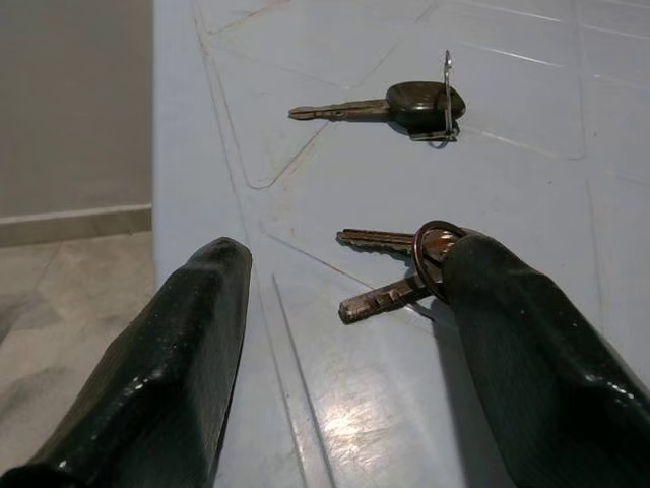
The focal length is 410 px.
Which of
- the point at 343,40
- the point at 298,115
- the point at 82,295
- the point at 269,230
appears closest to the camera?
the point at 269,230

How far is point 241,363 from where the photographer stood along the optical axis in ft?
0.314

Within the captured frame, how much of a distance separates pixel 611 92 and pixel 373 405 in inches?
8.28

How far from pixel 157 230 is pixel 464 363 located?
0.092 metres

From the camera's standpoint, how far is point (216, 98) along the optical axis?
18.0 cm

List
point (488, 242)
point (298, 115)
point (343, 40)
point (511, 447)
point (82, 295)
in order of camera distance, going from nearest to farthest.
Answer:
point (511, 447) → point (488, 242) → point (298, 115) → point (343, 40) → point (82, 295)

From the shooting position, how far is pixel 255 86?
18.7 cm

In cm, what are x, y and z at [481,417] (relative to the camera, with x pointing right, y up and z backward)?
(3.5, -3.9, -8.9)

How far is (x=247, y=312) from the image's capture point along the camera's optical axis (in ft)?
0.350

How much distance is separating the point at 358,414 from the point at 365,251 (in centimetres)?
4.7

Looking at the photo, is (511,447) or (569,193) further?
(569,193)

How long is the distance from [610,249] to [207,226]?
0.124 metres

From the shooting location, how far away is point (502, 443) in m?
0.077

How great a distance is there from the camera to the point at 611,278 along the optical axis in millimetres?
119

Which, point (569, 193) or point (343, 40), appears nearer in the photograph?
point (569, 193)

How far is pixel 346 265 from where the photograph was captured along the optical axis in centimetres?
11.8

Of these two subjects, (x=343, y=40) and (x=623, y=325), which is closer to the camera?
(x=623, y=325)

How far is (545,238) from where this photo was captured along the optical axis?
0.419 ft

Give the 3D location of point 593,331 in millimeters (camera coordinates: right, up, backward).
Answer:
(42, -15, -62)

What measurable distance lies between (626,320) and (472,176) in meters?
0.065

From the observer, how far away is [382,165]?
15.1cm

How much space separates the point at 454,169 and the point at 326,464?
110 mm

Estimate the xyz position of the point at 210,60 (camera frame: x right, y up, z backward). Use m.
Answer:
(-0.057, 0.090, -0.210)
